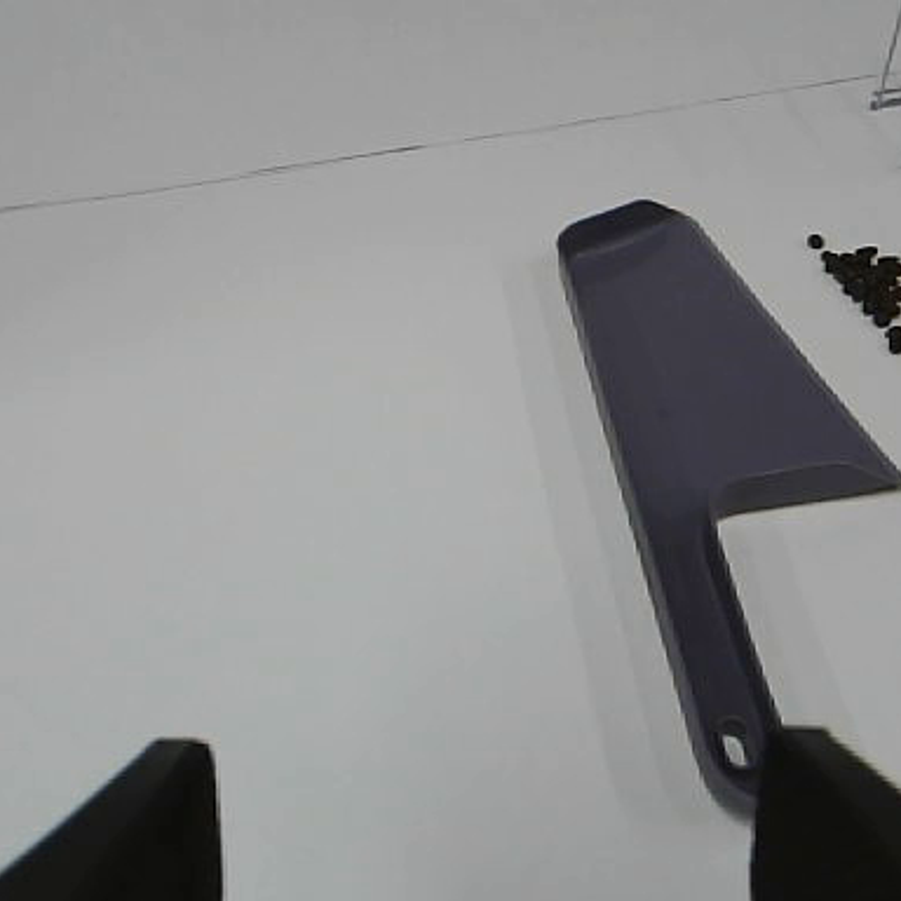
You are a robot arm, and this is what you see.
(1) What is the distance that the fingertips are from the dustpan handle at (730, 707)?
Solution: The Euclidean distance from the gripper fingertips to the dustpan handle is 11.5 inches.
